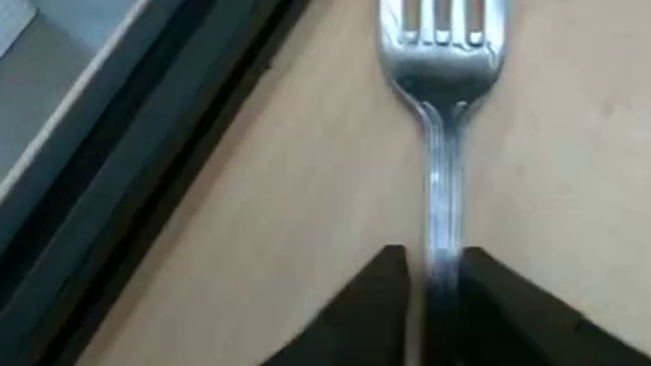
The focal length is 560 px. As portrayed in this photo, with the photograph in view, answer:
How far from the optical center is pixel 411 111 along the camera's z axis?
10.7 cm

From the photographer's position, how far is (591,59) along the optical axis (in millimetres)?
106

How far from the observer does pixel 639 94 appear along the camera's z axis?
104 mm

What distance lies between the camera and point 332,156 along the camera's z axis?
107 mm

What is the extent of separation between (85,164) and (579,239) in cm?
9.0

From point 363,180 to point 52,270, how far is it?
58 mm

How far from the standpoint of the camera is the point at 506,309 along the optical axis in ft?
0.25

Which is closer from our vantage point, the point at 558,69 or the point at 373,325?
the point at 373,325

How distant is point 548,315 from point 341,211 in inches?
1.69

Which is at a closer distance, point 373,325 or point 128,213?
point 373,325

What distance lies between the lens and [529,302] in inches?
3.05

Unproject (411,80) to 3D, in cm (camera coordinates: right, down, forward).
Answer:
(1.7, -2.0, 10.5)

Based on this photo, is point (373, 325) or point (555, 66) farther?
point (555, 66)

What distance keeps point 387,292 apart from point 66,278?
5.9 centimetres

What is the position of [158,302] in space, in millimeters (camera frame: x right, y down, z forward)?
(-30, 22, 105)

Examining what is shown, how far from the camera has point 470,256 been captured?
0.10 m

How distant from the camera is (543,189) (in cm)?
10.1
